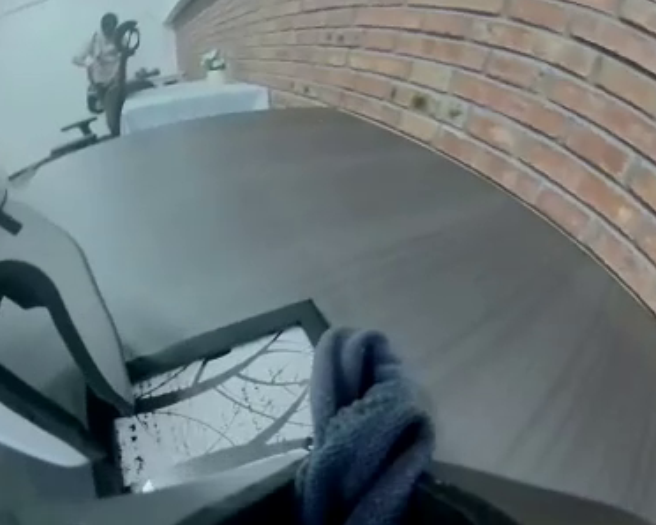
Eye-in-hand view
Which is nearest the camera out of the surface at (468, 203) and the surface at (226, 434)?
The surface at (226, 434)
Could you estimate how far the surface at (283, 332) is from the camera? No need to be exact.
17 centimeters
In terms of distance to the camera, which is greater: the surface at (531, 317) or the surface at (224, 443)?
The surface at (531, 317)
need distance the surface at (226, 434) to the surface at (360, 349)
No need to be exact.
8 centimeters
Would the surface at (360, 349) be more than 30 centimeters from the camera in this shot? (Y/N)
N
